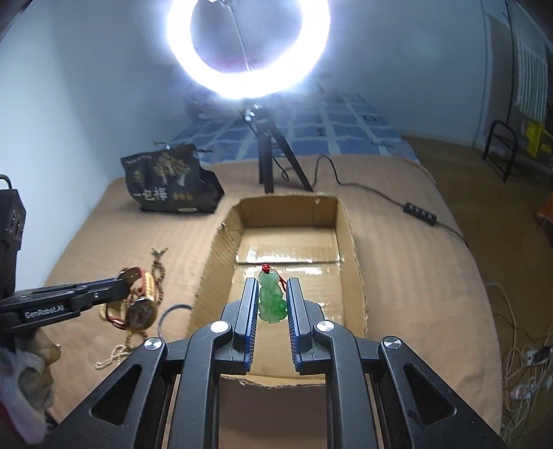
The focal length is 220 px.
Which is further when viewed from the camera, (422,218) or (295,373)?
(422,218)

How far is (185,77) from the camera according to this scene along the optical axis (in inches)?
37.44

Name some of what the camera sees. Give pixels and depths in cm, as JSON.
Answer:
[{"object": "small green carved stone pendant", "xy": [272, 300], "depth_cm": 11.6}]

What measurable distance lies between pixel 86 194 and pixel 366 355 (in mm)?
802

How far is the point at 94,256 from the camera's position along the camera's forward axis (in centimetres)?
38.4

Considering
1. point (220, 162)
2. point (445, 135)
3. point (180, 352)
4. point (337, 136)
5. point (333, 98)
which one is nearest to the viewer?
point (180, 352)

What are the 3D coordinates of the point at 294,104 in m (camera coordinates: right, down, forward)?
(0.092, -0.609, 0.995)

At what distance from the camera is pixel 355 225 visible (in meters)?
0.36

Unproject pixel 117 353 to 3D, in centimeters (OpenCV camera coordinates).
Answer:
(-24.1, 19.6, 22.6)

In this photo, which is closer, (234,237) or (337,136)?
(234,237)

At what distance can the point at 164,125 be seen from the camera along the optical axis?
2.894 feet

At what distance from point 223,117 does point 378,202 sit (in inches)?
38.07

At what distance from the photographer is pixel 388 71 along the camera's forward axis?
1102 mm

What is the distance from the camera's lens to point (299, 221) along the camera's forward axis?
0.36m

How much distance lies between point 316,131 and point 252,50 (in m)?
0.52

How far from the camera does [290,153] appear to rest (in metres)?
0.40

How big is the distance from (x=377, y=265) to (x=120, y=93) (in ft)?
3.20

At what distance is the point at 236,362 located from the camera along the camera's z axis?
0.06m
